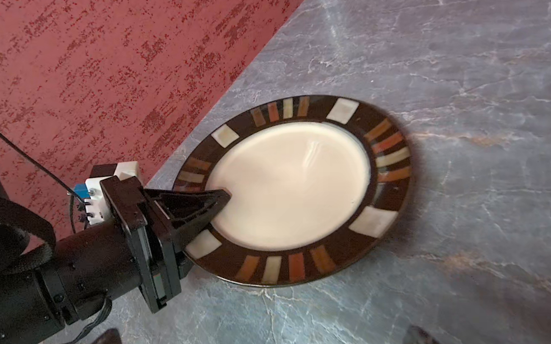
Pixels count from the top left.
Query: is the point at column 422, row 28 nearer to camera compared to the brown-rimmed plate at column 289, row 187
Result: no
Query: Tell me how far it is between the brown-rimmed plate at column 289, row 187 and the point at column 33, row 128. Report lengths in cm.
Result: Close to 36.4 cm.
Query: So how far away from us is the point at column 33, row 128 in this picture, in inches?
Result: Roughly 14.7 in.
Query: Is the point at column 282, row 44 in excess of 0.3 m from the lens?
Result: yes
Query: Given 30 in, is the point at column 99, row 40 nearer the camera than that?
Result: yes
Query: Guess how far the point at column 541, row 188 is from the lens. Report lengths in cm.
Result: 20.7 cm from the camera.
